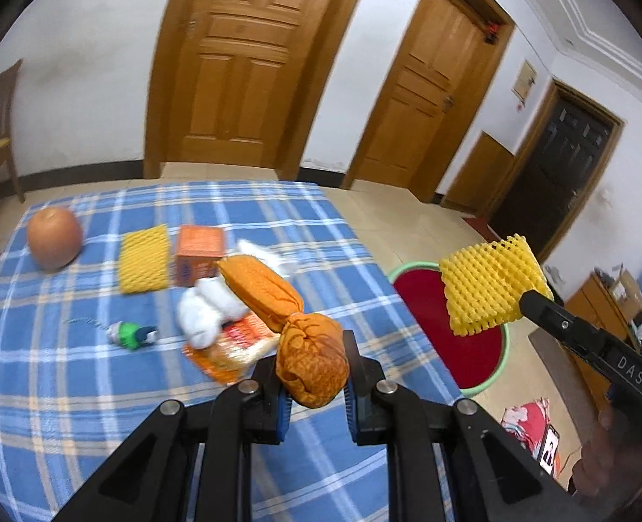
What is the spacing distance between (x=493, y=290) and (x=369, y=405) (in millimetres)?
144

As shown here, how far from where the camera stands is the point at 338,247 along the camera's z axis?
0.358 meters

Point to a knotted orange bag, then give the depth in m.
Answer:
(310, 357), 0.075 m

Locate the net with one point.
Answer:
(489, 286)

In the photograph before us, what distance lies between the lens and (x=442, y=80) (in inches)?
63.48

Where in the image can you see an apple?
(54, 239)

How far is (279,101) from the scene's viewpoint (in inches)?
57.06

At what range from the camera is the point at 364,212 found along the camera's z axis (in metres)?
1.709

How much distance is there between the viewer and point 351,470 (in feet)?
0.516

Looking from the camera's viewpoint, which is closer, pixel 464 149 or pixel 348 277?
pixel 348 277

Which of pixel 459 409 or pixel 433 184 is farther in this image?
pixel 433 184

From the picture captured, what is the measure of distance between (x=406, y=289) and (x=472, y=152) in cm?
224.2

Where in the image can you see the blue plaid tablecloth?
(90, 393)

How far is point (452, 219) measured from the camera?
226.0cm

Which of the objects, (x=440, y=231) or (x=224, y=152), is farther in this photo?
(x=440, y=231)

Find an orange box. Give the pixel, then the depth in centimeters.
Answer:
[199, 254], 21.6 centimeters

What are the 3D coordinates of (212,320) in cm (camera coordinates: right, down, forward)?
(-8.3, 4.5, 18.5)

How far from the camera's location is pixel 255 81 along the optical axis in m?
1.303

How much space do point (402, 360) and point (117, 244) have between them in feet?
1.137

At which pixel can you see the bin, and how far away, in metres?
(462,342), 0.456 metres

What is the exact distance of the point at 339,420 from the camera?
0.617 ft

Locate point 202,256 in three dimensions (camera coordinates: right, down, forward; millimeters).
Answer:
(-106, -4, 218)

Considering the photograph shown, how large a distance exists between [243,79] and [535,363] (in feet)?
8.199
